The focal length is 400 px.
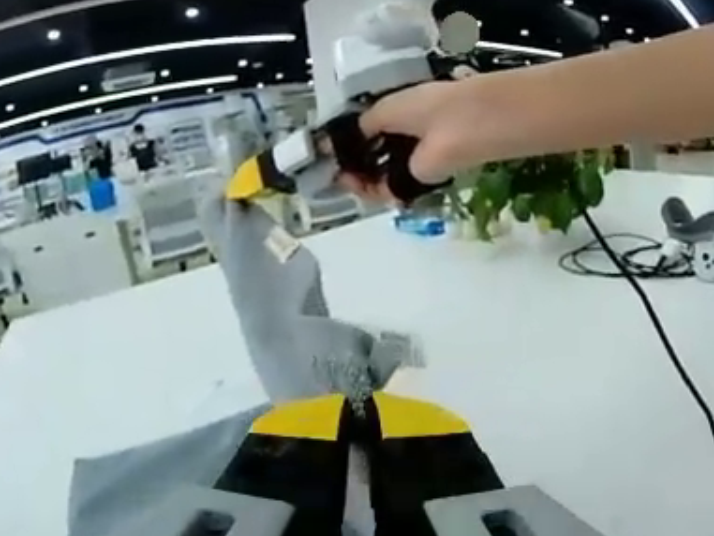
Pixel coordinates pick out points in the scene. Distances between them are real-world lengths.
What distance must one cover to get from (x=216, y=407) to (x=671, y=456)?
53.3cm

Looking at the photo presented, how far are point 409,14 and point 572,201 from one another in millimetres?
615

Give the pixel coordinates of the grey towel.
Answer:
[283,321]

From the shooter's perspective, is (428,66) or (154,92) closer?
(428,66)

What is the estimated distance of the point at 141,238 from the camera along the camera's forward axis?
2478 millimetres

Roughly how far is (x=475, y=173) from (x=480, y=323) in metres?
0.411

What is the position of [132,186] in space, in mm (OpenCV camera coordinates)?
(-1794, -588, 2753)

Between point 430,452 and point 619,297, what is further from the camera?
point 619,297

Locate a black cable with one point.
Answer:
[666, 340]

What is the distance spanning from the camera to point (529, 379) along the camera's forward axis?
45.1 centimetres

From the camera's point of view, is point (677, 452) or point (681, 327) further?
point (681, 327)

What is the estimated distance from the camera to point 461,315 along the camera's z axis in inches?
25.10

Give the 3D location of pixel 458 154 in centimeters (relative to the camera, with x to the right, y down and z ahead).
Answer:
(6.1, -6.8, 22.8)

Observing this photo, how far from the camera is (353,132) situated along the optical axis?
0.264 meters

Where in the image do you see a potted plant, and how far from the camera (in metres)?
[536,190], 0.757 metres

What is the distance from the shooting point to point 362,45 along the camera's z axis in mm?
255

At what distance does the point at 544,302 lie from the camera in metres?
0.621

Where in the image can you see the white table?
(536, 377)

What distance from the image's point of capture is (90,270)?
7.301ft

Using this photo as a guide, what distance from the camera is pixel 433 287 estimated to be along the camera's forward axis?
75.8 centimetres

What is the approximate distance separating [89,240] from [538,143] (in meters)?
2.733
